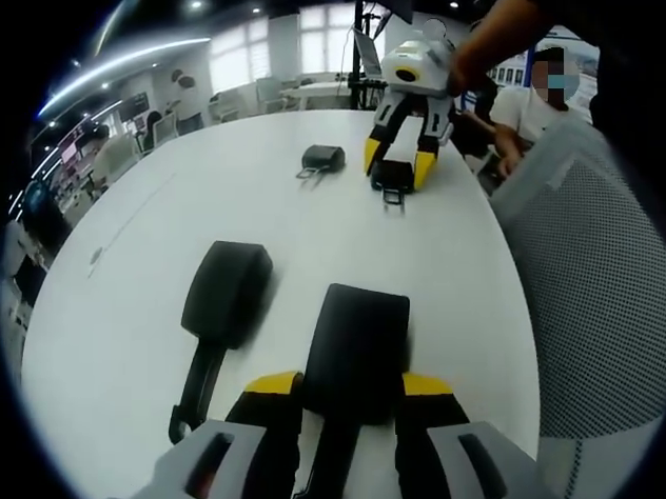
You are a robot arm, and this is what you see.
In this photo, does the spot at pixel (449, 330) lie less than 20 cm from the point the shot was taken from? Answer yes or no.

yes

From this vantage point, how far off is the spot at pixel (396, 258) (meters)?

0.179 m

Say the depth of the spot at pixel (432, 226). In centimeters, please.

20.6 cm

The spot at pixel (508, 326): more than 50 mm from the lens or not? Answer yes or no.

yes

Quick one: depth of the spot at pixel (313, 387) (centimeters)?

9.1 cm

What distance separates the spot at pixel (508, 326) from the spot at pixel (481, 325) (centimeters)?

2.8 cm

